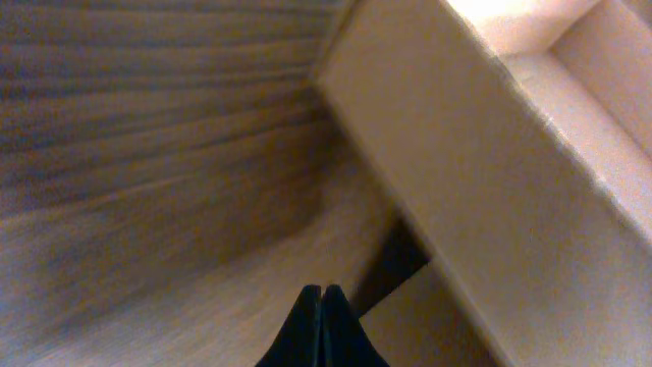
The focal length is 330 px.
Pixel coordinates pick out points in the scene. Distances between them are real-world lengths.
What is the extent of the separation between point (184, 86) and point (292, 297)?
7.8 centimetres

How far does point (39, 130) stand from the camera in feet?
0.21

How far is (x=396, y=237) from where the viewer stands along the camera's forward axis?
0.512 ft

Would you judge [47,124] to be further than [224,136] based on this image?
No

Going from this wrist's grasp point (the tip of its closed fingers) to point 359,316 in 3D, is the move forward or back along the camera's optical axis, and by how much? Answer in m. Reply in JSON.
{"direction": "forward", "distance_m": 0.053}

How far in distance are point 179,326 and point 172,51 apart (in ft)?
0.24

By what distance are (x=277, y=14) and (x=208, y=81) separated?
0.03 meters

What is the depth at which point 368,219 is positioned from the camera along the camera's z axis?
139mm

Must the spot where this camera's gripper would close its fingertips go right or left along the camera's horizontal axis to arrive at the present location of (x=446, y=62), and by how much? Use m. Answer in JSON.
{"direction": "right", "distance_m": 0.028}

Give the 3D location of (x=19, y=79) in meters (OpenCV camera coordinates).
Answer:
(-0.058, -0.020, 0.062)

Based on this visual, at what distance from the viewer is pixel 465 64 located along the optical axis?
7.2cm

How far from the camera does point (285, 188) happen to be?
108 millimetres

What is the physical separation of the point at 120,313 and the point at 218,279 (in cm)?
2.5

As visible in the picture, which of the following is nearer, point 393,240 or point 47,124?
point 47,124

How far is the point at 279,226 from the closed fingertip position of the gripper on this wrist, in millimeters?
28

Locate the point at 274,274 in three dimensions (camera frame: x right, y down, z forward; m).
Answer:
(-0.018, 0.030, 0.111)

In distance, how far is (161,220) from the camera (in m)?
0.08

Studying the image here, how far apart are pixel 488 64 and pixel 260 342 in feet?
0.35

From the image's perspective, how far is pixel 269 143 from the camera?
0.331 ft

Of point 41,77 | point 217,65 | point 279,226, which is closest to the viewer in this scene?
point 41,77

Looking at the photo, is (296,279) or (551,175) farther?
(296,279)

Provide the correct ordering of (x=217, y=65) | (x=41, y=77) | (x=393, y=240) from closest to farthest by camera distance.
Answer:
(x=41, y=77) → (x=217, y=65) → (x=393, y=240)

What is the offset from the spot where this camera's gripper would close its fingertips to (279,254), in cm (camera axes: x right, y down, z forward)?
(-1.5, -1.0, 1.6)

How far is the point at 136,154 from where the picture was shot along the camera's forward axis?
0.254ft

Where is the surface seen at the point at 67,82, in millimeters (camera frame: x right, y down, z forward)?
(-53, -21, 67)

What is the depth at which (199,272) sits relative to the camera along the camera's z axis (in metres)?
0.09
